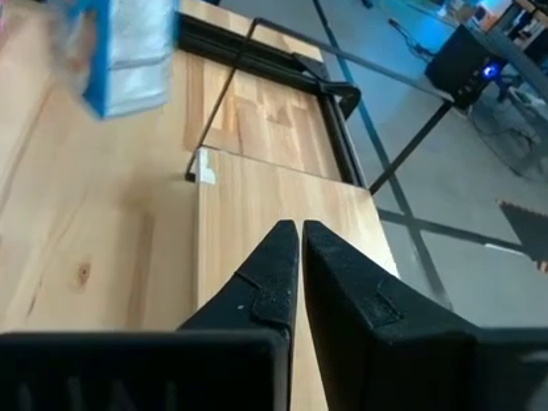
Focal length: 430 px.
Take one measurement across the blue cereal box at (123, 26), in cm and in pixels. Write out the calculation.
Real size ≈ 6.9 cm
Edge pixels: (49, 26), (173, 26)
Size in pixels = 173 − 49 = 124 px
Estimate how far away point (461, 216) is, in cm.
232.1
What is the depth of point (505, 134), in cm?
330.2
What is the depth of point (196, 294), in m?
0.30
